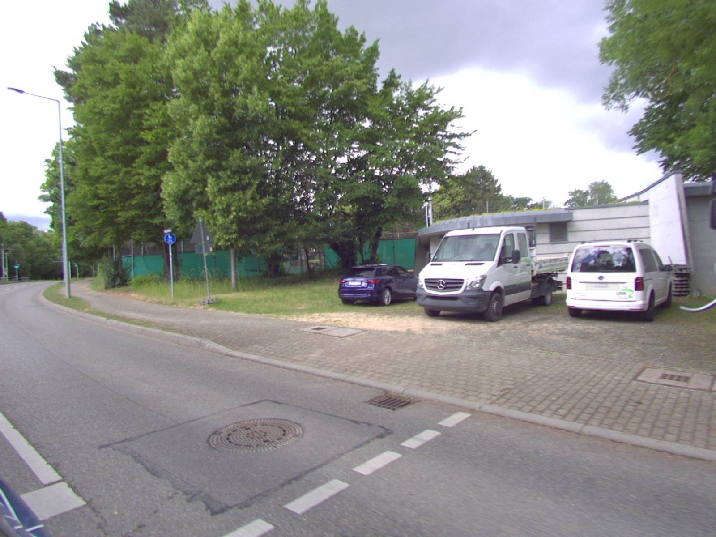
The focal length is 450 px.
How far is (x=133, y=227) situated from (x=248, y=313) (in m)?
16.9

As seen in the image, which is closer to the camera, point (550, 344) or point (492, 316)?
point (550, 344)

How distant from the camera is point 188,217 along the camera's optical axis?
61.7 feet

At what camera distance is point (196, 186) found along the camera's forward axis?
18089 mm

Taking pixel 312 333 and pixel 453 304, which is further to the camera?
pixel 453 304

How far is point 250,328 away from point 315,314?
2966 millimetres

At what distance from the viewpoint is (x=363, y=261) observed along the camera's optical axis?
2854 cm

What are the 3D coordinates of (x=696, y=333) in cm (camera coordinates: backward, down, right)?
(-868, 120, 649)

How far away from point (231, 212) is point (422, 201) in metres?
8.52

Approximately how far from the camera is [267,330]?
388 inches

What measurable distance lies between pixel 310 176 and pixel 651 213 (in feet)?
44.9

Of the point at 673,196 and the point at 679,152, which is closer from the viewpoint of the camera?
the point at 673,196

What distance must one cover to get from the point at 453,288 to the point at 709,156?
16.4m

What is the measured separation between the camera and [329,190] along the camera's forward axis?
20.4 m

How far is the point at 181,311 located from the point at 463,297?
29.9ft

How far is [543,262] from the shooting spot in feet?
42.1

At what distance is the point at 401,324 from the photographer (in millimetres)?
10421

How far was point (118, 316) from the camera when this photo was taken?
43.4 feet

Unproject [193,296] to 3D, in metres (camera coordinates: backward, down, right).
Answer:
(-18.10, 1.12, -6.73)

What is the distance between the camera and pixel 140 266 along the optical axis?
30.9 metres

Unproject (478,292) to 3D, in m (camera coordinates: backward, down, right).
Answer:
(-10.26, 0.53, 2.74)

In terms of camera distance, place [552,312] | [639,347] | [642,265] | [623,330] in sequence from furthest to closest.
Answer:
[552,312] → [642,265] → [623,330] → [639,347]

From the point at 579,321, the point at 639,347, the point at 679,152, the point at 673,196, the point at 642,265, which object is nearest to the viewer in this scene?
the point at 639,347
